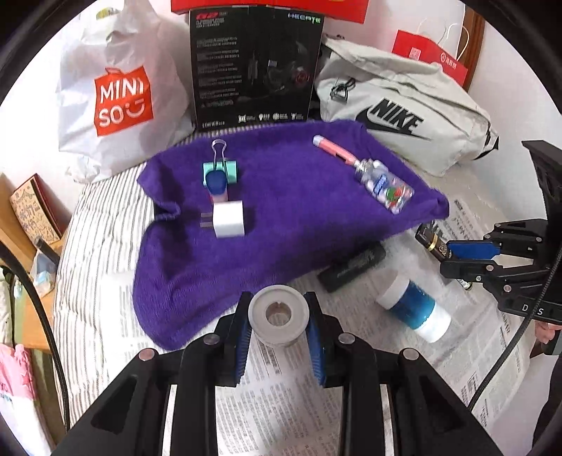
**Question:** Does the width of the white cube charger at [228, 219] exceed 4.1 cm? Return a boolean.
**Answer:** False

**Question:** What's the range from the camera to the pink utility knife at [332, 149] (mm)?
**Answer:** About 302 mm from the camera.

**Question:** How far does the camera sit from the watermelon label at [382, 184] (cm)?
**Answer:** The depth is 24.1 cm.

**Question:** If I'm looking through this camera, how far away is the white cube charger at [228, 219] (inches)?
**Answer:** Roughly 7.6 in.

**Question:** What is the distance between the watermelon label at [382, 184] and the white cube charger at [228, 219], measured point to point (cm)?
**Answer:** About 19.0 cm.

